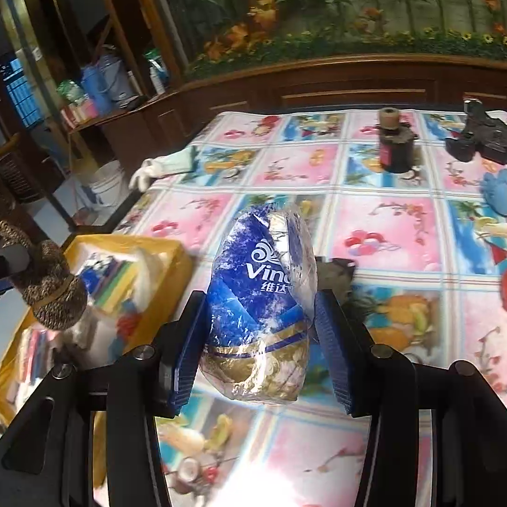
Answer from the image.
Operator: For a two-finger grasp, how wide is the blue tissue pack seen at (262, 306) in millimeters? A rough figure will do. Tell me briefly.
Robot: Just about 42mm.
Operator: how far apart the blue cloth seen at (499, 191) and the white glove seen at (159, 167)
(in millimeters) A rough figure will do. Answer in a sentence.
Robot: It comes to 566mm.
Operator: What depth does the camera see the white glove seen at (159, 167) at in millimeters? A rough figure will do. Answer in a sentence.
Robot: The camera is 533mm from the white glove seen at (159, 167).
